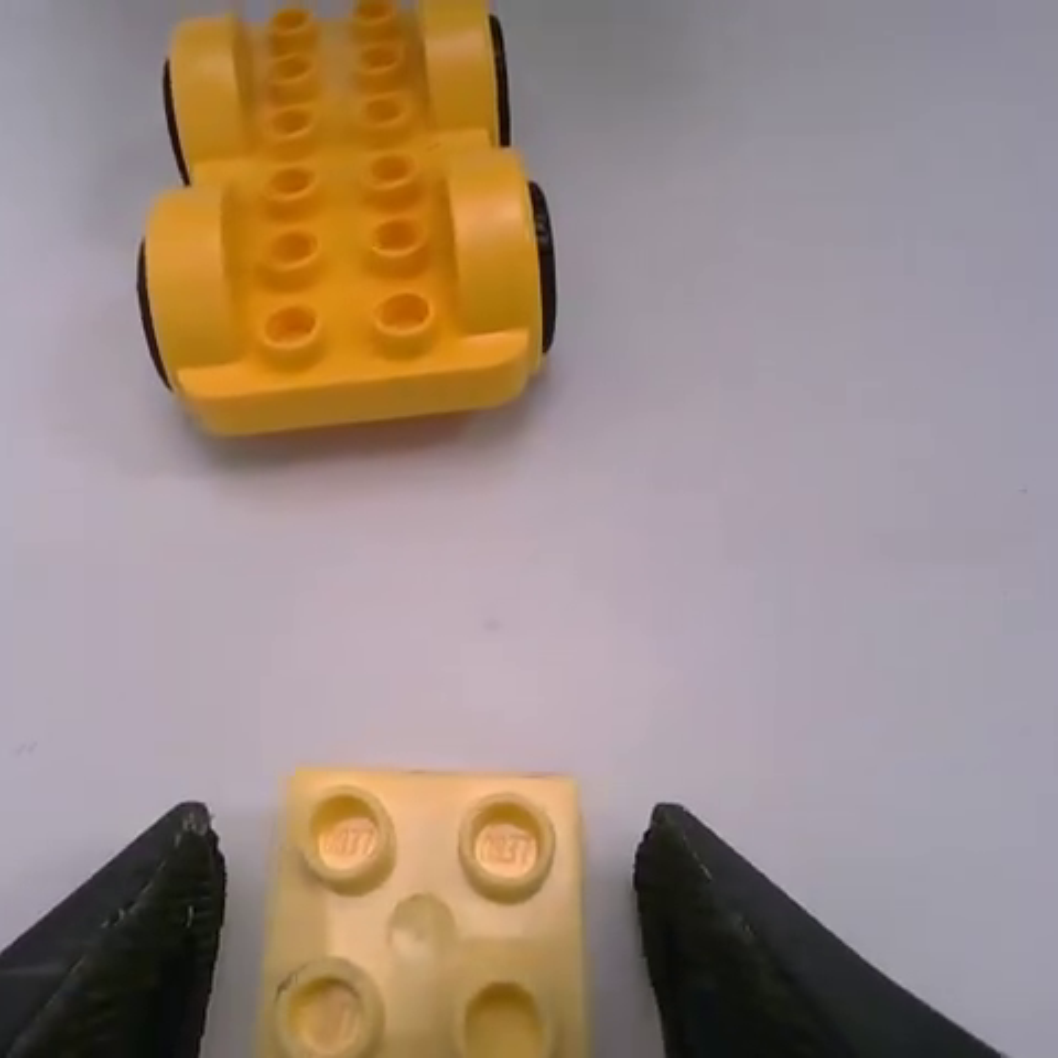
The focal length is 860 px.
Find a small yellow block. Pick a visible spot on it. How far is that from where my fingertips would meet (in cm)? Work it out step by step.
Where the fingertips would meet: pixel (424, 849), depth ≈ 9.5 cm
Small yellow block: pixel (426, 935), depth ≈ 8.5 cm
Ahead = object depth − fingertip depth = 8.5 − 9.5 = -1.0 cm
Right of the fingertips ≈ 0.0 cm
Down from the fingertips ≈ 0.5 cm
Total distance = √(ahead² + right² + down²) = √((-1.0)² + 0.0² + 0.5²) = 1.1 cm
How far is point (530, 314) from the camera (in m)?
0.122
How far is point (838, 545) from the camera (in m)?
0.127
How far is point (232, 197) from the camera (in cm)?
13.2
